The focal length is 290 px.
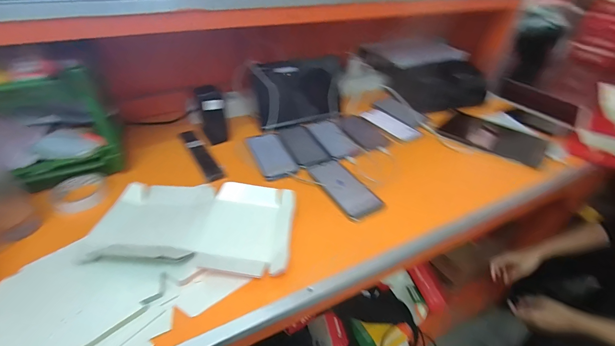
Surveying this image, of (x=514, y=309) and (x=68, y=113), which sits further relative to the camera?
(x=514, y=309)

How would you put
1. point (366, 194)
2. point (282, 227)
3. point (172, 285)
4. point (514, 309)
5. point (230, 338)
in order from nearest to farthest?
point (230, 338)
point (172, 285)
point (282, 227)
point (366, 194)
point (514, 309)

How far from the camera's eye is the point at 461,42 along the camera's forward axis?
1076mm

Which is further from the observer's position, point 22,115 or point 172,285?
point 22,115

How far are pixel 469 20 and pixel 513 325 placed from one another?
1.162 meters

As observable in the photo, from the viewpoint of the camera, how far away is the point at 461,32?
41.76 inches

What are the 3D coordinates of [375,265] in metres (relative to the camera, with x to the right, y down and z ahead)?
(0.105, 0.143, 0.452)

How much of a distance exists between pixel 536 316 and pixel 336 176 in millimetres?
639

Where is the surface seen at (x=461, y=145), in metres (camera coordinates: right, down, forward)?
(0.388, -0.071, 0.737)

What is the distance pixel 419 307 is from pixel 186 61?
1.015 meters

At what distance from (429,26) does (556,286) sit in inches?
45.47

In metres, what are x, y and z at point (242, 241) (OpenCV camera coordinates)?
(-0.113, 0.118, 0.504)

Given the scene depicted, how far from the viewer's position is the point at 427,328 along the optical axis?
997 mm

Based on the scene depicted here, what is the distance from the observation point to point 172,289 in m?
0.406

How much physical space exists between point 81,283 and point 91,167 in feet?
0.877

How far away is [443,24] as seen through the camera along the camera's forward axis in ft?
3.454

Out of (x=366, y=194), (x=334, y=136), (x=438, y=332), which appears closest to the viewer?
(x=366, y=194)

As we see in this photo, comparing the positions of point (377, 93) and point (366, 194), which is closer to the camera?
point (366, 194)

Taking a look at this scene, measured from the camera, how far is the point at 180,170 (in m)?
0.617

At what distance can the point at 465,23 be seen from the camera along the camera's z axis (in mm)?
1041

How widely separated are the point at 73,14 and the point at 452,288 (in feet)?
4.120

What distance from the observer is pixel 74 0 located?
0.435 meters

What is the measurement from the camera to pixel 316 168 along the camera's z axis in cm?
63.1
